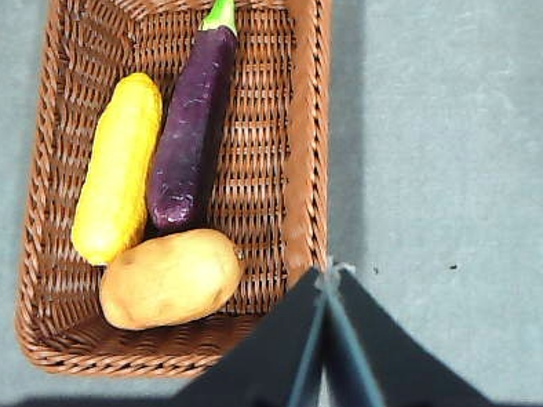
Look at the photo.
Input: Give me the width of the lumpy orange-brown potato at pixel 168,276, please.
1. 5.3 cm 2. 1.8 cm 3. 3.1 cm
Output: 1
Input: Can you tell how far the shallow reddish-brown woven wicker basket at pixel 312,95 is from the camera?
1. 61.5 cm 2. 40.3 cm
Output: 2
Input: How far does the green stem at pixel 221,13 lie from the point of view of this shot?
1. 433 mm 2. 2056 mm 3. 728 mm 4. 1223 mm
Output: 1
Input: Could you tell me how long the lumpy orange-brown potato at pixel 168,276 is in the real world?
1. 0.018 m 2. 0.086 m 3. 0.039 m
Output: 2
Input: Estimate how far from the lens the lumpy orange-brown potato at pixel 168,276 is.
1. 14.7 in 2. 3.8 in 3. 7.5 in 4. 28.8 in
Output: 1
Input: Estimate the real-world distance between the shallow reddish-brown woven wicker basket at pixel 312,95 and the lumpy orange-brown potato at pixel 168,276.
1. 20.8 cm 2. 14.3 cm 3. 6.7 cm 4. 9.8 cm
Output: 2
